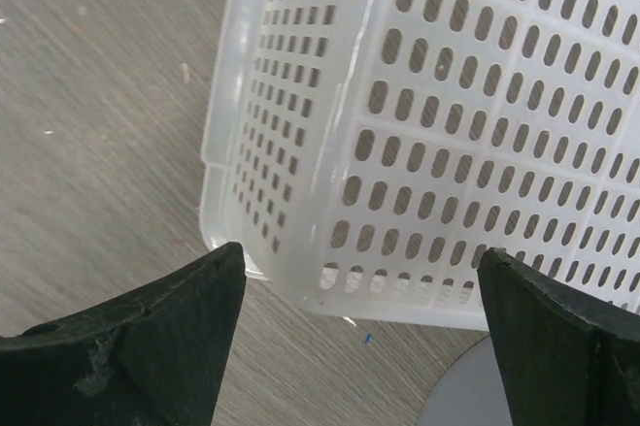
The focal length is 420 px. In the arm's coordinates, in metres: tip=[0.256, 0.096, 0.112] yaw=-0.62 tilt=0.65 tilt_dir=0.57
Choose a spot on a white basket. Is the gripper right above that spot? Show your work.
White basket: at (463, 110)
Going straight down, the gripper lands at: (360, 255)
Error right in the picture ≈ 0.034 m
Error up in the picture ≈ 0.050 m
Picture right, in the arm's axes = (cos(yaw), sin(yaw)) = (cos(-0.62), sin(-0.62)) = (0.814, -0.581)
Picture up, in the arm's axes = (-sin(yaw), cos(yaw)) = (0.581, 0.814)
Move = error right × picture right + error up × picture up = 0.034 × (0.814, -0.581) + 0.050 × (0.581, 0.814) = (0.057, 0.021) m
New position = tip + move = (0.256, 0.096) + (0.057, 0.021) = (0.313, 0.117) m
Length of the move = √(0.057² + 0.021²) = 0.061 m
Lined up (within 0.02 m)? 0.061 ≥ 0.02, so no
